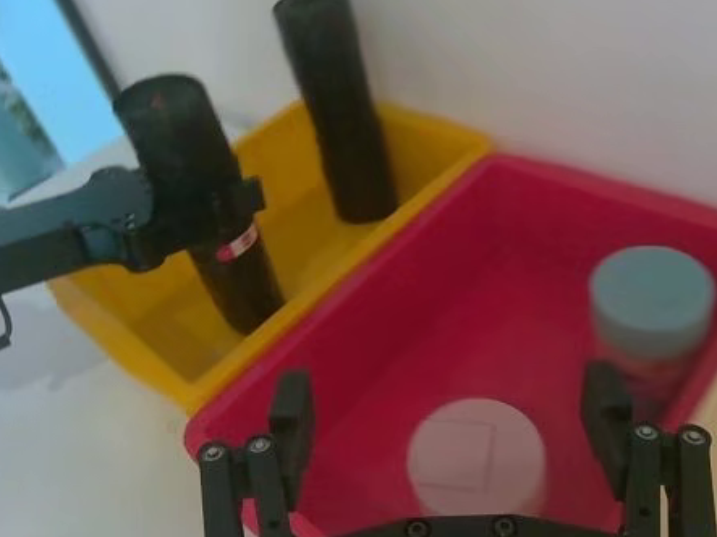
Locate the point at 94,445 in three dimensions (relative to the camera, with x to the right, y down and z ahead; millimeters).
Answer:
(-151, 102, 381)

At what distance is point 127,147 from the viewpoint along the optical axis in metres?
0.616

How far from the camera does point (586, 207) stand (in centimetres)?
33.5

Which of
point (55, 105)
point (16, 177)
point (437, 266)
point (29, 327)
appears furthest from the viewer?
point (16, 177)

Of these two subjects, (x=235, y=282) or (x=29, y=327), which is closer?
(x=235, y=282)

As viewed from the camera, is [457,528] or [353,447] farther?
[353,447]

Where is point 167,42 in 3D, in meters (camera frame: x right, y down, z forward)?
(-0.186, -0.222, 0.641)

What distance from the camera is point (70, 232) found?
1.047ft

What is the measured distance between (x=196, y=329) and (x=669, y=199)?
0.968 ft

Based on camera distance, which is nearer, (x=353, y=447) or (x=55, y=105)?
(x=353, y=447)

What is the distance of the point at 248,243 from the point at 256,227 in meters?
0.011

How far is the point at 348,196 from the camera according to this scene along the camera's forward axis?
44.1 centimetres

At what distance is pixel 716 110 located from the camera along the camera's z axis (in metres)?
0.278

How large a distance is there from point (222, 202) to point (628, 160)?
21.7 centimetres

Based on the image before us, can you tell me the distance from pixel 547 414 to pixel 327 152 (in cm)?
21.8

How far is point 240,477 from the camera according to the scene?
5.87 inches

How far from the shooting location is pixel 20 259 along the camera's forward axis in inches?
12.40

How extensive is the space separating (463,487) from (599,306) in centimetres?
9.5

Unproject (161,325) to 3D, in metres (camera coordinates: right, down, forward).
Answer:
(-0.129, 0.038, 0.434)

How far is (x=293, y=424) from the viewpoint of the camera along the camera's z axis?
0.522ft

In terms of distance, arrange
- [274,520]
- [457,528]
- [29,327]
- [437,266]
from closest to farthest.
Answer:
[457,528], [274,520], [437,266], [29,327]

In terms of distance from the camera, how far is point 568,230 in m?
0.354
